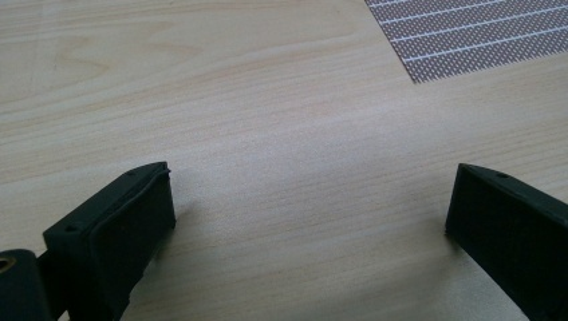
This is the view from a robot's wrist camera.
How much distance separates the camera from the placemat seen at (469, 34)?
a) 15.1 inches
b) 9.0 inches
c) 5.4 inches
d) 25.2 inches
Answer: c
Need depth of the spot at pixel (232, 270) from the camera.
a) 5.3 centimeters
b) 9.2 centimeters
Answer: b
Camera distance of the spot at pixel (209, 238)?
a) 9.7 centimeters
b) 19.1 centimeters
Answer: a
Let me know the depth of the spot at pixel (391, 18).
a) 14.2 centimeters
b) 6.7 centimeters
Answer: a
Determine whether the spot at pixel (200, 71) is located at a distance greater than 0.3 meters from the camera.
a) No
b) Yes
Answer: a
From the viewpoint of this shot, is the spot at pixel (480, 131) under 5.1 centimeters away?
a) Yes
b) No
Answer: b
